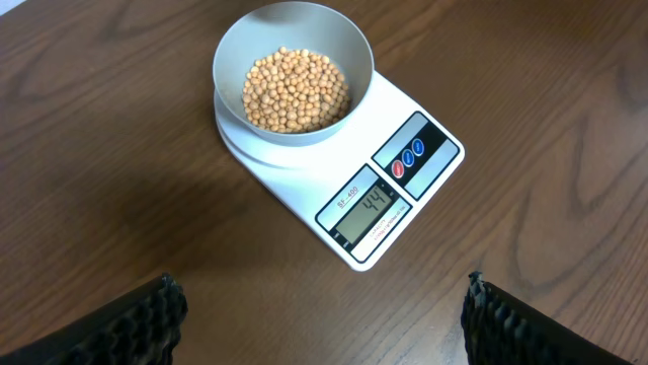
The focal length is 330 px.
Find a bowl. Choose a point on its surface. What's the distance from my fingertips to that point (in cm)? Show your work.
Where the fingertips would meet: at (323, 299), depth ≈ 9.5 cm
Bowl: at (296, 24), depth ≈ 27.8 cm
Forward = object depth − fingertip depth = 27.8 − 9.5 = 18.3 cm
Right of the fingertips ≈ -2.5 cm
Down from the fingertips ≈ -16.8 cm
Straight-line distance = √(forward² + right² + down²) = √(18.3² + (-2.5)² + (-16.8)²) = 25.0 cm
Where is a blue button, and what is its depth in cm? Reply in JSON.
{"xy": [417, 143], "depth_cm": 29.9}
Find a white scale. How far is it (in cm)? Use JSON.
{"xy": [356, 181], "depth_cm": 28.4}
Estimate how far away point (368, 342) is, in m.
0.262
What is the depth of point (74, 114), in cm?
32.0
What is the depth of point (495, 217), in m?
0.298
